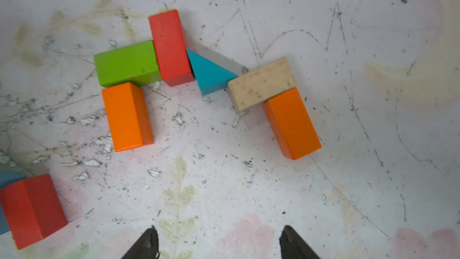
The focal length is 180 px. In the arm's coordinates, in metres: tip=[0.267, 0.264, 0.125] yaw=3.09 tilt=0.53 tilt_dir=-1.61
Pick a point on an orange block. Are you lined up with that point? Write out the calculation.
Orange block: pixel (293, 127)
Where the gripper would land: (218, 190)
Gap right in the image ≈ 0.071 m
Gap up in the image ≈ 0.062 m
Image right, in the arm's axes = (cos(yaw), sin(yaw)) = (cos(3.09), sin(3.09)) = (-0.999, 0.052)
Image up, in the arm's axes = (-sin(yaw), cos(yaw)) = (-0.052, -0.999)
Move = gap right × image right + gap up × image up = 0.071 × (-0.999, 0.052) + 0.062 × (-0.052, -0.999) = (-0.074, -0.058) m
Goal = tip + move = (0.267, 0.264) + (-0.074, -0.058) = (0.193, 0.206) m
Length of the move = √((-0.074)² + (-0.058)²) = 0.094 m
Lined up (within 0.02 m)? 0.094 ≥ 0.02, so no
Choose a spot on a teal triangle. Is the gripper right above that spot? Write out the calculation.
Teal triangle: pixel (212, 76)
Where the gripper would land: (218, 190)
Gap right in the image ≈ -0.006 m
Gap up in the image ≈ 0.107 m
Image right, in the arm's axes = (cos(yaw), sin(yaw)) = (cos(3.09), sin(3.09)) = (-0.999, 0.052)
Image up, in the arm's axes = (-sin(yaw), cos(yaw)) = (-0.052, -0.999)
Move = gap right × image right + gap up × image up = -0.006 × (-0.999, 0.052) + 0.107 × (-0.052, -0.999) = (0.000, -0.107) m
Goal = tip + move = (0.267, 0.264) + (0.000, -0.107) = (0.267, 0.157) m
Length of the move = √(0.000² + (-0.107)²) = 0.107 m
Lined up (within 0.02 m)? 0.107 ≥ 0.02, so no
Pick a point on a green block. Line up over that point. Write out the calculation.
Green block: pixel (125, 64)
Where the gripper would land: (218, 190)
Gap right in the image ≈ -0.091 m
Gap up in the image ≈ 0.118 m
Image right, in the arm's axes = (cos(yaw), sin(yaw)) = (cos(3.09), sin(3.09)) = (-0.999, 0.052)
Image up, in the arm's axes = (-sin(yaw), cos(yaw)) = (-0.052, -0.999)
Move = gap right × image right + gap up × image up = -0.091 × (-0.999, 0.052) + 0.118 × (-0.052, -0.999) = (0.085, -0.123) m
Goal = tip + move = (0.267, 0.264) + (0.085, -0.123) = (0.352, 0.141) m
Length of the move = √(0.085² + (-0.123)²) = 0.150 m
Already lined up (within 0.02 m)? 0.150 ≥ 0.02, so no
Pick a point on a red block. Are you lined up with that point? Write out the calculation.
Red block: pixel (34, 214)
Where the gripper would land: (218, 190)
Gap right in the image ≈ -0.182 m
Gap up in the image ≈ -0.018 m
Image right, in the arm's axes = (cos(yaw), sin(yaw)) = (cos(3.09), sin(3.09)) = (-0.999, 0.052)
Image up, in the arm's axes = (-sin(yaw), cos(yaw)) = (-0.052, -0.999)
Move = gap right × image right + gap up × image up = -0.182 × (-0.999, 0.052) + (-0.018) × (-0.052, -0.999) = (0.183, 0.009) m
Goal = tip + move = (0.267, 0.264) + (0.183, 0.009) = (0.450, 0.273) m
Length of the move = √(0.183² + 0.009²) = 0.183 m
Lined up (within 0.02 m)? 0.183 ≥ 0.02, so no
